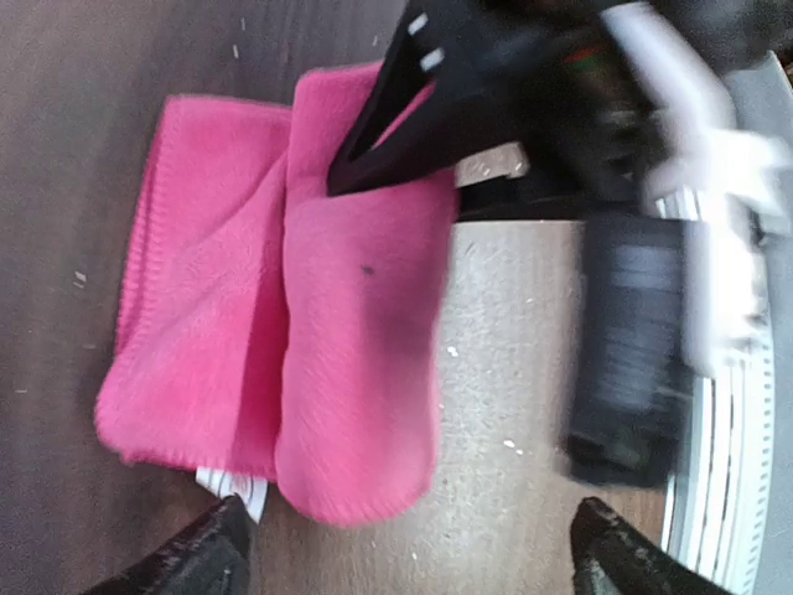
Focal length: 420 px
How far would the fingers have to move in a straight line to touch the pink towel @ (328, 378)?
A. 4 centimeters
B. 2 centimeters
-> A.
